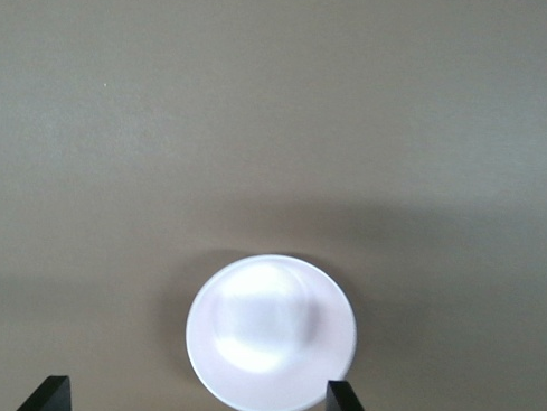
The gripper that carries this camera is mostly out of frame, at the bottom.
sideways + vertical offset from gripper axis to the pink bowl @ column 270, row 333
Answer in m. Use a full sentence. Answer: The alignment correction needed for the pink bowl @ column 270, row 333 in the gripper's own frame is 0.046 meters right and 0.028 meters down.
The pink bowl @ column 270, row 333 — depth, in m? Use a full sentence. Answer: The distance between the camera and the pink bowl @ column 270, row 333 comes out to 0.350 meters.
